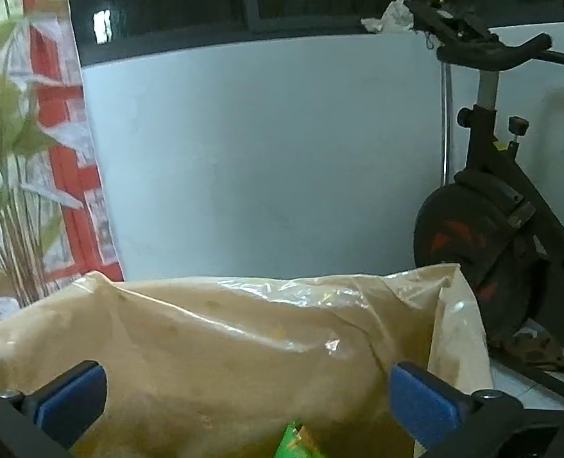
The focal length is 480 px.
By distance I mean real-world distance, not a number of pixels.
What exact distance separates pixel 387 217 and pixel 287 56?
0.575 m

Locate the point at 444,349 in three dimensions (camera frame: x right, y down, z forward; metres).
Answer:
(0.076, 0.055, 0.209)

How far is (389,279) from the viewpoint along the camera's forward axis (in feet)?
0.991

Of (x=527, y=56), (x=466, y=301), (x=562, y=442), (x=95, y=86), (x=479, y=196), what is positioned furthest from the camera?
(x=479, y=196)

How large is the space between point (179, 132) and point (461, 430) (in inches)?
45.01

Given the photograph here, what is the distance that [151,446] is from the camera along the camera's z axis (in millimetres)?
341

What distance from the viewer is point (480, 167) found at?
115.8cm

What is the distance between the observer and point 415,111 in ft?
4.792

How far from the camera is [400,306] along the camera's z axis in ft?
0.964

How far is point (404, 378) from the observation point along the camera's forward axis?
0.114 metres

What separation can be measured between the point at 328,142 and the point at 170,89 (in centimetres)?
47.1

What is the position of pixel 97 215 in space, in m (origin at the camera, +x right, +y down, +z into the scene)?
(-0.330, -0.026, 0.819)

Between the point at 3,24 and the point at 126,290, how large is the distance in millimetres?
550

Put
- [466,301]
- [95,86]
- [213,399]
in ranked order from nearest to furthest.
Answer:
[466,301] → [213,399] → [95,86]

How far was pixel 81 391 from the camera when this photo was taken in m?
0.104

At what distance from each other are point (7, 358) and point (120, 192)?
870 mm

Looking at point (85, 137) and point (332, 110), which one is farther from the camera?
point (332, 110)

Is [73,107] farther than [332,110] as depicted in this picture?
No

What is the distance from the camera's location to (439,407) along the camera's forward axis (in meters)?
0.096

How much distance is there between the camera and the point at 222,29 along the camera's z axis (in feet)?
4.145

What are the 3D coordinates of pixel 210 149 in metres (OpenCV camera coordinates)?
(-0.178, -0.203, 1.194)

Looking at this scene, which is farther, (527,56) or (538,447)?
(527,56)

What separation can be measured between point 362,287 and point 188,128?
3.100 feet
